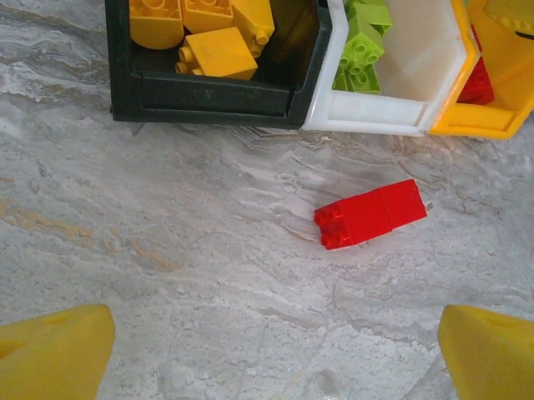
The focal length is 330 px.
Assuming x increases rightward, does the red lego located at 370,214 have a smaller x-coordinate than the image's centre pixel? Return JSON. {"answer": "no"}
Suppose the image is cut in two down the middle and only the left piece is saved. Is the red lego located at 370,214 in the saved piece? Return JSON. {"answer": "no"}
